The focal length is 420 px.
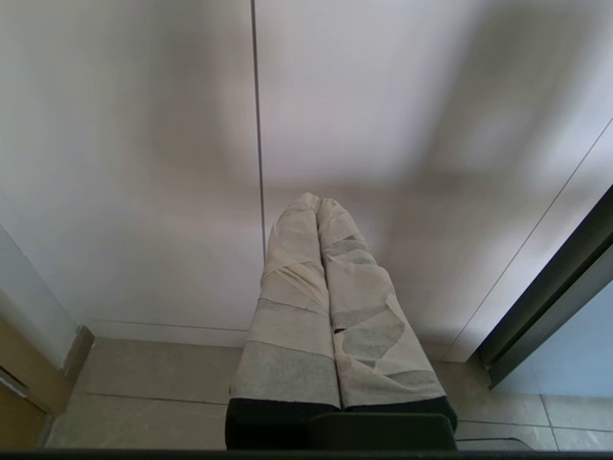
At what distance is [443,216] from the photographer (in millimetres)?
686

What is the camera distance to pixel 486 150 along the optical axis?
1.910ft

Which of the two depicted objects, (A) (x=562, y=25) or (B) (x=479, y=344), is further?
(B) (x=479, y=344)

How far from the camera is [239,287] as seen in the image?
873mm

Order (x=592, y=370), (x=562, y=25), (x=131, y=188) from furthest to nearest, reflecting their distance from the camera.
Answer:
(x=592, y=370) → (x=131, y=188) → (x=562, y=25)

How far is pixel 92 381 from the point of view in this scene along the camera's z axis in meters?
1.07

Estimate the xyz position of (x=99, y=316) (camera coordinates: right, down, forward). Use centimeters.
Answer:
(-51.1, 21.4, 98.8)

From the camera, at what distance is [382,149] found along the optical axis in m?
0.58

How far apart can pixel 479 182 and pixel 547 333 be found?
16.64 inches

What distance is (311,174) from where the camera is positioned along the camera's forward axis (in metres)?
0.62

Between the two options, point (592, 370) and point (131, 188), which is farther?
point (592, 370)

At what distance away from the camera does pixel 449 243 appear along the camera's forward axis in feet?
2.42

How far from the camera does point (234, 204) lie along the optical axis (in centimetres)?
67.2

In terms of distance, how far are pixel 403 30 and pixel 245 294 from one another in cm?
60.8

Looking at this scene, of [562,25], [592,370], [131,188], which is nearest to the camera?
[562,25]

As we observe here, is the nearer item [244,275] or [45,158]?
[45,158]

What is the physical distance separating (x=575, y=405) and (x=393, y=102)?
1.02 meters

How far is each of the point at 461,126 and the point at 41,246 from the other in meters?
0.76

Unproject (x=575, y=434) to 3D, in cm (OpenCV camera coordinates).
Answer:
(66.6, 51.0, 106.0)

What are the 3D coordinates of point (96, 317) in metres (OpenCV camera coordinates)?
(-0.524, 0.219, 0.994)

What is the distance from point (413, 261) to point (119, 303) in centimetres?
66.0

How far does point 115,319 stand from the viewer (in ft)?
3.26

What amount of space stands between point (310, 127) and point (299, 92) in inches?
2.08
